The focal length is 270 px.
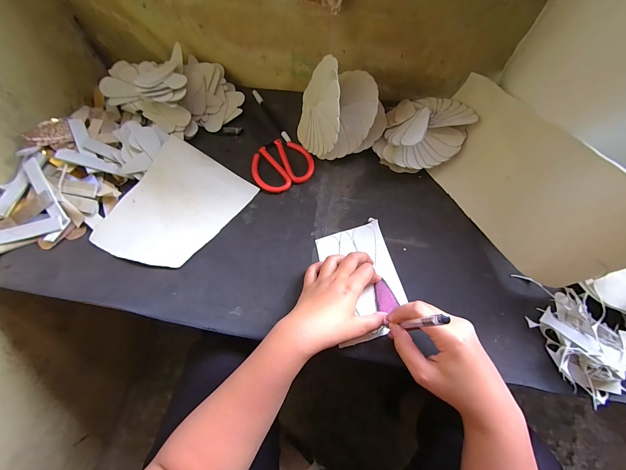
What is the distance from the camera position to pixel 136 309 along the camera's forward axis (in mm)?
329

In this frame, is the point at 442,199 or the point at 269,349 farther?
the point at 442,199

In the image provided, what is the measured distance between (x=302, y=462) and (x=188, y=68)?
72.4 centimetres

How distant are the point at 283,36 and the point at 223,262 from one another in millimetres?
374

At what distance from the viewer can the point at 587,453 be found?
2.061 feet

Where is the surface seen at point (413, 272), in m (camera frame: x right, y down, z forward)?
(0.138, 0.052, 0.370)

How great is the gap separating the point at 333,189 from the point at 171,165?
0.27 m

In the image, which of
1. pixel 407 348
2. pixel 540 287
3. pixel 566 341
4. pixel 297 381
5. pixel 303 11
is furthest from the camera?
pixel 297 381

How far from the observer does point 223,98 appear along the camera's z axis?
1.613ft

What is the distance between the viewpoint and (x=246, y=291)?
1.192 ft

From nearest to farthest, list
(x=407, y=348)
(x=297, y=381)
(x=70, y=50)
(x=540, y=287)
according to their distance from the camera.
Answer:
(x=407, y=348) → (x=540, y=287) → (x=70, y=50) → (x=297, y=381)

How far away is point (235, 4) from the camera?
0.41 m

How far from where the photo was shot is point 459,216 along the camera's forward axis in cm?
40.7

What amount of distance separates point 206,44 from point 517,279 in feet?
2.05

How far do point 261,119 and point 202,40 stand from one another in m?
0.16

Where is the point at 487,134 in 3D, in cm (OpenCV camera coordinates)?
(25.3, -14.6, 38.9)

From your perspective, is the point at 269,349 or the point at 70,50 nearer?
the point at 269,349

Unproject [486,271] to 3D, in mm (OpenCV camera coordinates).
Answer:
(239, 50, 370)

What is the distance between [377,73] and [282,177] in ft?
0.82

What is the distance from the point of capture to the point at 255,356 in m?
0.29

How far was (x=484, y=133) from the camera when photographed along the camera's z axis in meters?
0.39

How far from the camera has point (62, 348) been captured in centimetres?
54.4

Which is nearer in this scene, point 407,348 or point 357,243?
point 407,348
